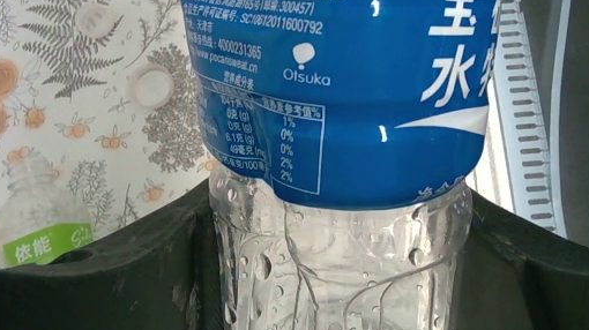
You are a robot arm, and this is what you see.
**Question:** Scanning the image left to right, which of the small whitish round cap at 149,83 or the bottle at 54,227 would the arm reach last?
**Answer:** the small whitish round cap

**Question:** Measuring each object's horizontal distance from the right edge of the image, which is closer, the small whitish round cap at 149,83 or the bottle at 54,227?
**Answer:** the small whitish round cap

